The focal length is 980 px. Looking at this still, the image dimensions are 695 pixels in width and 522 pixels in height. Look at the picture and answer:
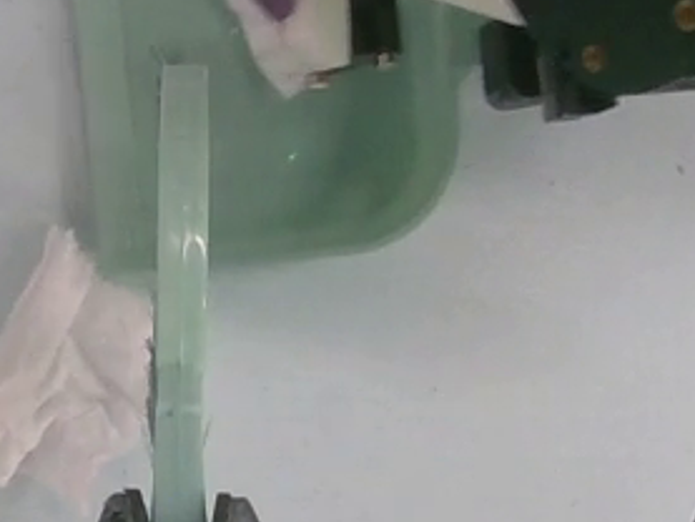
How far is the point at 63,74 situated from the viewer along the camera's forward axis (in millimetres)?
356

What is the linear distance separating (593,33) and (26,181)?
0.25m

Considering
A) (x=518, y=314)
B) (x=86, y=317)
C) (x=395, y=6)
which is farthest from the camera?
(x=518, y=314)

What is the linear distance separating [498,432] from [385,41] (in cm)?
20.1

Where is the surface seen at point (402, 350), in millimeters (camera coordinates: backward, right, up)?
(-377, 20, -34)

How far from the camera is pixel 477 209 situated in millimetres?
383

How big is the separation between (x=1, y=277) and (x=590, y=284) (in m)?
0.22

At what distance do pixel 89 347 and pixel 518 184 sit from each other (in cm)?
17.2

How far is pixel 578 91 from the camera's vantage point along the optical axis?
0.24 metres

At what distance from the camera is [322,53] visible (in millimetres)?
221

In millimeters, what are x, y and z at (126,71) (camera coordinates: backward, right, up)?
(-359, -81, 69)

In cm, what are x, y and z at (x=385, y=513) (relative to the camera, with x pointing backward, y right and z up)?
(-37.6, 1.4, -9.7)

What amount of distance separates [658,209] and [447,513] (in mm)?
140

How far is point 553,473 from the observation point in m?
0.39

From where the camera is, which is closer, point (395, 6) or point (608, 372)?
point (395, 6)

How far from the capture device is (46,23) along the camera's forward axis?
35.5 centimetres

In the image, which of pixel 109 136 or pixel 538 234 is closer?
pixel 109 136

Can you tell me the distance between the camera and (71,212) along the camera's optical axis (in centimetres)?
35.5

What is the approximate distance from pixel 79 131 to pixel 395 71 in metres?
0.12

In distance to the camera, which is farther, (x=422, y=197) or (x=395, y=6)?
(x=422, y=197)

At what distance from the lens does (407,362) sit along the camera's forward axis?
0.38m

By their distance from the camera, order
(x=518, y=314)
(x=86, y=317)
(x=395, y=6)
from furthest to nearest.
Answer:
1. (x=518, y=314)
2. (x=86, y=317)
3. (x=395, y=6)

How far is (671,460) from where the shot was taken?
1.302 feet
